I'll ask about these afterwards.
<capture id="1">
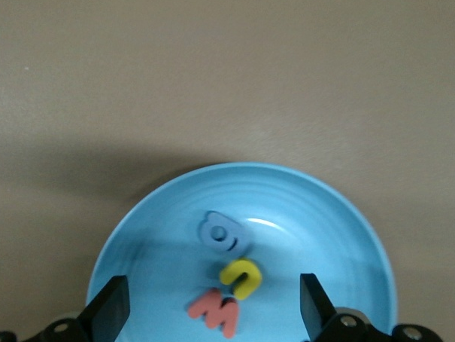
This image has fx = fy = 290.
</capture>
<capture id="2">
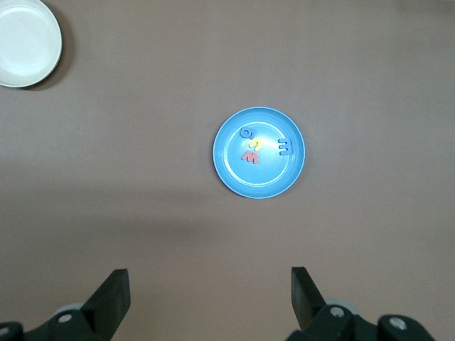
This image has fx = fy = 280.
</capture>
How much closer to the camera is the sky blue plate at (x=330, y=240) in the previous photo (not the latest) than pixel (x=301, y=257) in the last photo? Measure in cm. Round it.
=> 43 centimeters
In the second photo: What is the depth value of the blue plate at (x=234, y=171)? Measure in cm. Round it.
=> 61 centimeters
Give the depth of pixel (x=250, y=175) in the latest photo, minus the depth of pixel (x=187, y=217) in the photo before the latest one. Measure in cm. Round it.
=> 41 centimeters
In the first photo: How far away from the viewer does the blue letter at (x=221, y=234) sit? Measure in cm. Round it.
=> 20 centimeters
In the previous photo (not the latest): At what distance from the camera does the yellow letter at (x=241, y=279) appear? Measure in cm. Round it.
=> 20 centimeters
